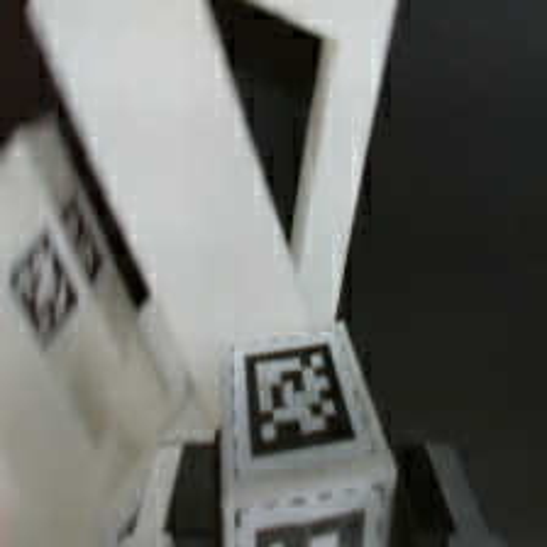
Query: which is nearer, the point at (x=277, y=157) or the point at (x=340, y=67)
Result: point at (x=340, y=67)
Query: which is nearer, the point at (x=533, y=521) or the point at (x=494, y=159)
Result: point at (x=494, y=159)
Query: which is nearer, the point at (x=526, y=252) or the point at (x=96, y=233)
Result: point at (x=96, y=233)
Query: Depth estimate for the point at (x=494, y=189), please. I need it in meters. Leave out the unit.
Result: 0.207
Query: What is the distance between the point at (x=277, y=157) and the point at (x=533, y=521), measured point to point? I need it in meters. Leave out the unit.
Result: 0.217
